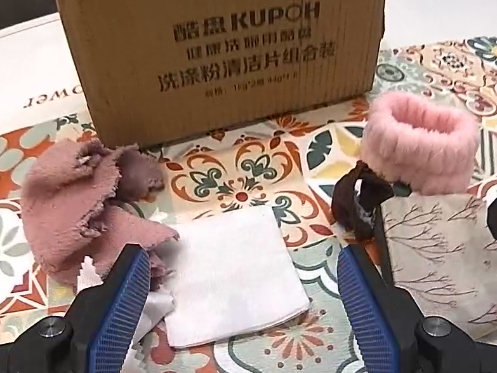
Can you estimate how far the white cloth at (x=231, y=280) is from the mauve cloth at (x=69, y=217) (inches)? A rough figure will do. 4
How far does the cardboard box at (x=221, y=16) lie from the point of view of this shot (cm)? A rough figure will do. 24
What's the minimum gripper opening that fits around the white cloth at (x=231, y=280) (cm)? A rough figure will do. 7
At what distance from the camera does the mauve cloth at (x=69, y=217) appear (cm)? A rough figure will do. 21
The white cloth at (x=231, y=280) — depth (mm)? 211
